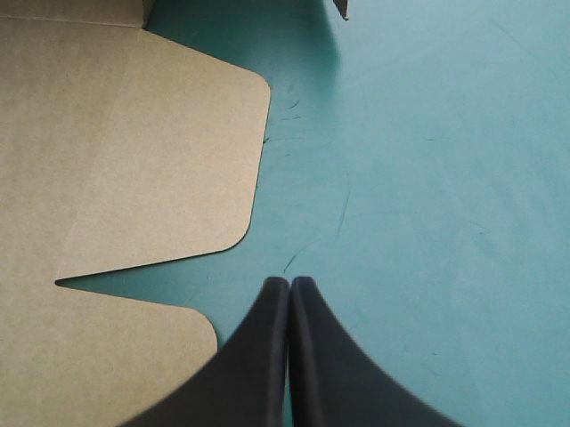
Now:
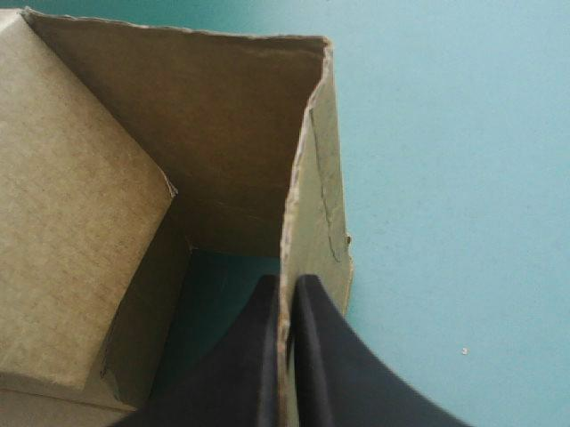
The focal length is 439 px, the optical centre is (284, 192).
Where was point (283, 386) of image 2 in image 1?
on the gripper
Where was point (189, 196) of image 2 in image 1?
out of view
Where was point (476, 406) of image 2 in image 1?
[414, 24]
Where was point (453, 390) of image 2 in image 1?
[398, 16]
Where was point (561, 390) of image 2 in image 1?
[472, 14]
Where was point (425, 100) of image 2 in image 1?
out of view
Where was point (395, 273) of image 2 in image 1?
out of view
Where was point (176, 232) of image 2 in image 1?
out of view
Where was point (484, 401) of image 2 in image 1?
[419, 21]
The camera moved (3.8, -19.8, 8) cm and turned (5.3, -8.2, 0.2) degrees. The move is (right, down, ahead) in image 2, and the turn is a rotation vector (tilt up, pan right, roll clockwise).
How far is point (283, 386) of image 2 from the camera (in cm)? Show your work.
Match in image 1: it moves with the camera, so can't triangulate
Estimated depth ≈ 8.9 cm
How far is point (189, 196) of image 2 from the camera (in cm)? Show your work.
Match in image 1: out of view, so can't triangulate
Estimated depth ≈ 21.1 cm
